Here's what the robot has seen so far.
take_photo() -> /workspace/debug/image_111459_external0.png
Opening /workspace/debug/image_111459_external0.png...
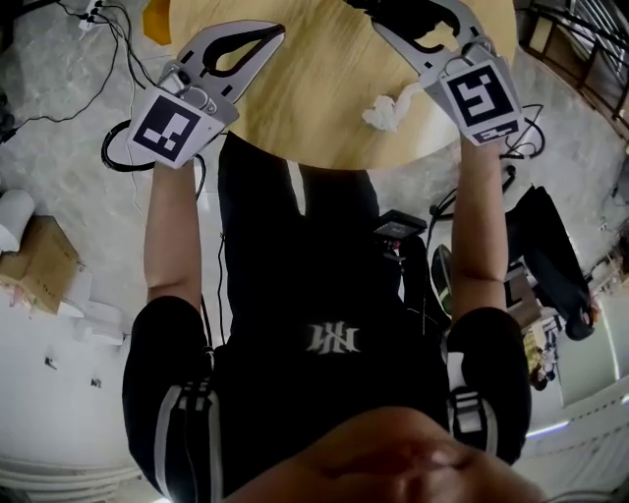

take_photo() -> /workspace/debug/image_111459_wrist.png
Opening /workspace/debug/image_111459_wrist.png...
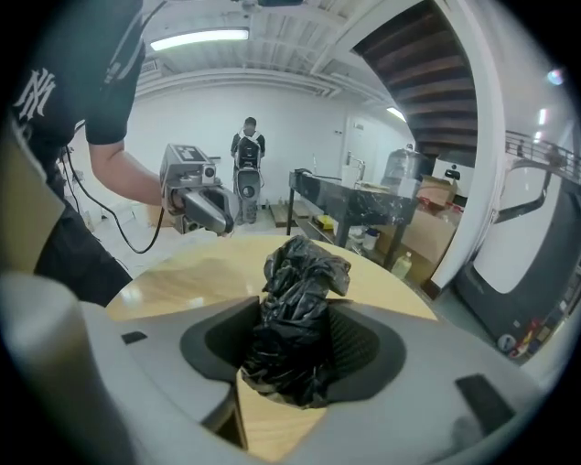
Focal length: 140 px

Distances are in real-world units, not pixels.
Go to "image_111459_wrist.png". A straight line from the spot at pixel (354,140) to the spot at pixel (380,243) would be 281 cm long.
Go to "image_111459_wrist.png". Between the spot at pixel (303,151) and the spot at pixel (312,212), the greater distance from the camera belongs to the spot at pixel (303,151).
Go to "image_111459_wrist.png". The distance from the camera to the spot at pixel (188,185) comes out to 19 cm.
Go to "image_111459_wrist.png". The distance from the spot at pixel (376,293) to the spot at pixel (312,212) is 186 cm.
